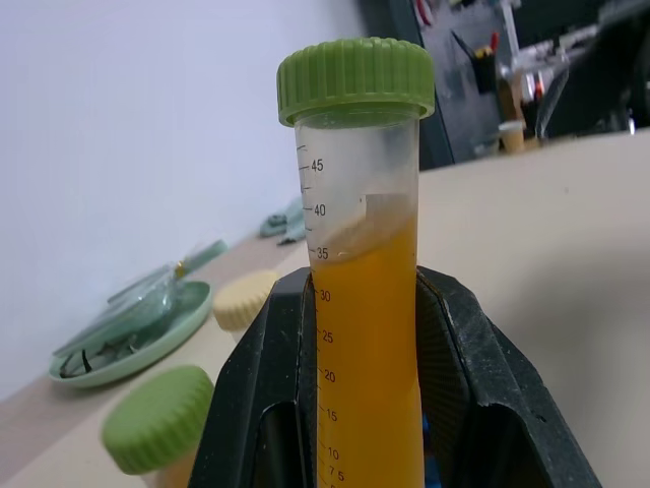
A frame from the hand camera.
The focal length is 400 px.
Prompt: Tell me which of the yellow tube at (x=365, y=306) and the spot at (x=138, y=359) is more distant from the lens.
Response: The spot at (x=138, y=359).

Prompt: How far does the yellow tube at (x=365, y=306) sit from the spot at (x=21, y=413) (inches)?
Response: 20.7 in.

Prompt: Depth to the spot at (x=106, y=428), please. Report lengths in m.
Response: 0.117 m.

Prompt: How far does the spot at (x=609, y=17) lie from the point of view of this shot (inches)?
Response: 6.6 in.

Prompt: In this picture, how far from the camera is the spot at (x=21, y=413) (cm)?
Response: 44.0 cm.

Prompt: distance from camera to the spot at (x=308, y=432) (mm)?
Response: 60 mm.

